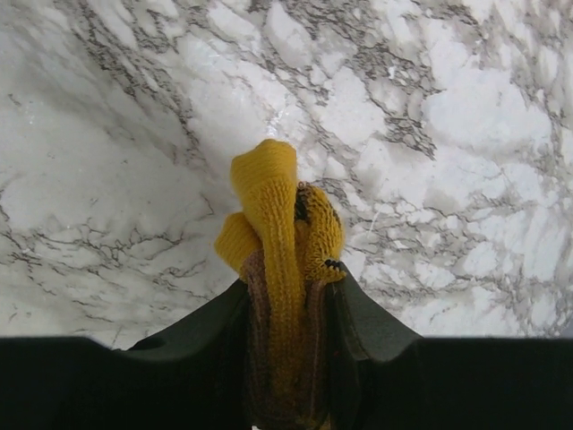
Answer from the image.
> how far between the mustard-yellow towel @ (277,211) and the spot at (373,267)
Best guess: 9.7 in.
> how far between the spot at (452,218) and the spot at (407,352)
Best guess: 14.5 in.
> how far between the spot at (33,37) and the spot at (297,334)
Best guess: 7.0 in.
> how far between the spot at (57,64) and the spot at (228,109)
Best guess: 3.4 in.
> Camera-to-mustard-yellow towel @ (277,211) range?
The camera is 4.8 in from the mustard-yellow towel @ (277,211).
